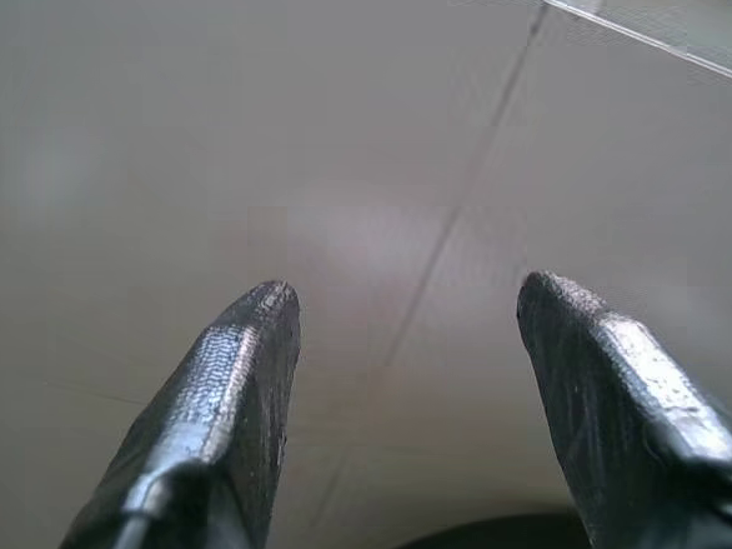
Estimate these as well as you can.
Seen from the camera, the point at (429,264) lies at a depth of 0.236 meters.
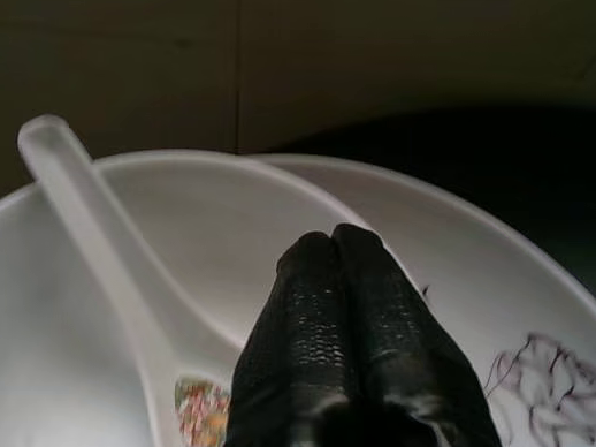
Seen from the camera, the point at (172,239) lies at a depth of 0.149 meters.
